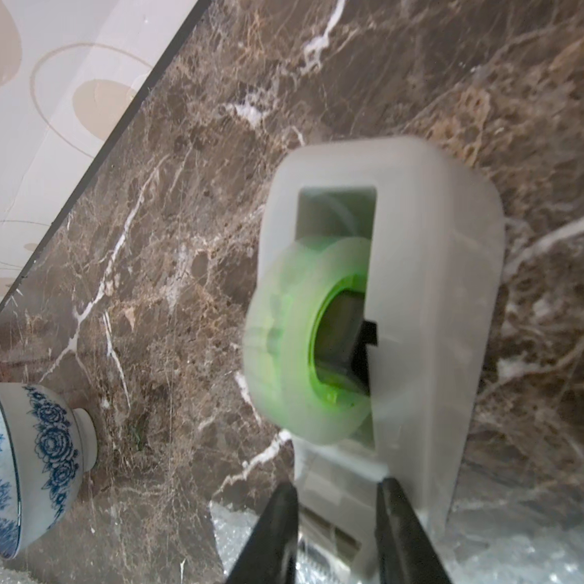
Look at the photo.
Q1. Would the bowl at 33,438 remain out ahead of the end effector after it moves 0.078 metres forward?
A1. Yes

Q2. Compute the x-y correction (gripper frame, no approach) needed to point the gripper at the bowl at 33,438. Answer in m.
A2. Left by 0.201 metres; down by 0.086 metres

